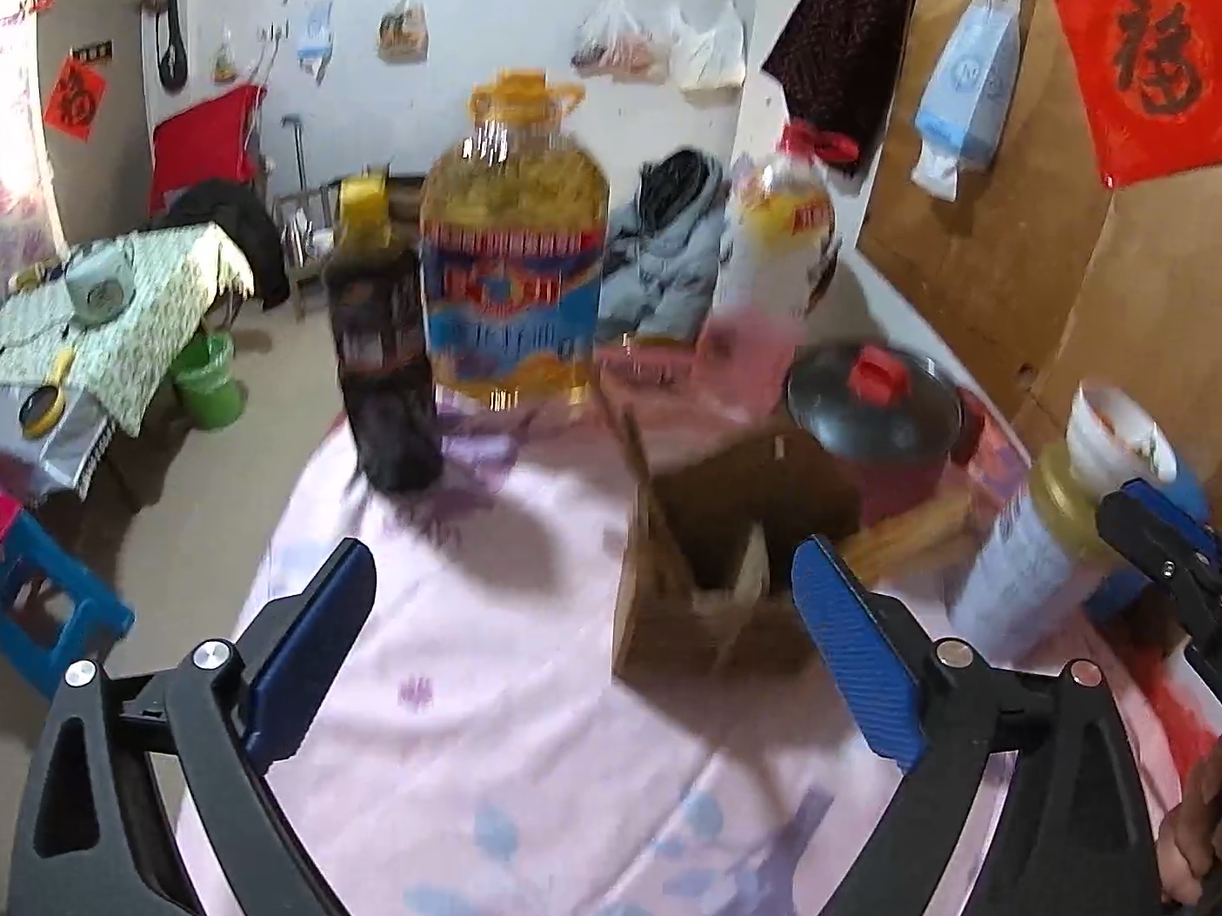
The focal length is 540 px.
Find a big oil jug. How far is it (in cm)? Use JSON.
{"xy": [515, 264], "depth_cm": 41.6}
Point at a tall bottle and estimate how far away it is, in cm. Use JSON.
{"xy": [767, 264], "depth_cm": 44.4}
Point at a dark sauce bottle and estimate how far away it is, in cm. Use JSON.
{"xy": [384, 360], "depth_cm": 37.3}
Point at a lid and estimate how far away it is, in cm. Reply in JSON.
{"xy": [880, 412], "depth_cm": 38.3}
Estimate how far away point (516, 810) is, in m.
0.257
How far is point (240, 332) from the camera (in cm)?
191.5
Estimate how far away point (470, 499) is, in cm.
45.8
